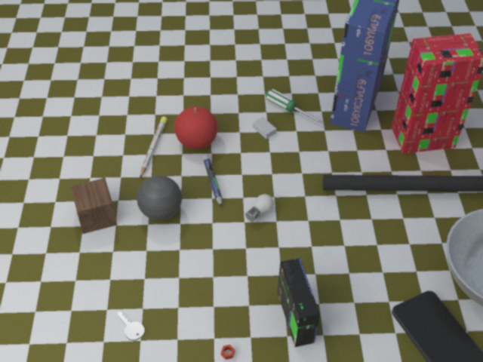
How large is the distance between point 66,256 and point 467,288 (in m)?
0.550

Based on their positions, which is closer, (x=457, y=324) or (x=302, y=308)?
(x=302, y=308)

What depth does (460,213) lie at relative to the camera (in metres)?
1.040

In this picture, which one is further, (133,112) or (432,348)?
(133,112)

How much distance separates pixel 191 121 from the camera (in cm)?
107.7

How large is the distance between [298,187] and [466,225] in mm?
257

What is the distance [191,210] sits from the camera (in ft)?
3.405

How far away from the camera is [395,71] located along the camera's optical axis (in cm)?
126.1

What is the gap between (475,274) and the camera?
0.961 metres

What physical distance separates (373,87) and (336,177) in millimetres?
158

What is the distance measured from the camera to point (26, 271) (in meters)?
0.961

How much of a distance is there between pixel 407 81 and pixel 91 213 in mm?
519

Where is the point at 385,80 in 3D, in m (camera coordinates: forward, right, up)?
(1.243, 0.261, 0.183)

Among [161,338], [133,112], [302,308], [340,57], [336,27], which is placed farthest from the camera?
[336,27]

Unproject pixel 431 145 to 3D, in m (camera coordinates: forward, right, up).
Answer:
(1.117, 0.309, 0.057)

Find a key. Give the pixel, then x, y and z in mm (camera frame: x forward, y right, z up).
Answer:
[132, 329], at (899, -143, -195)

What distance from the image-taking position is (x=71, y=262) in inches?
38.29

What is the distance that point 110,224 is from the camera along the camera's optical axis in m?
1.010

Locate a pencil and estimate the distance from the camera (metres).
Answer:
[153, 145], 1.114 metres
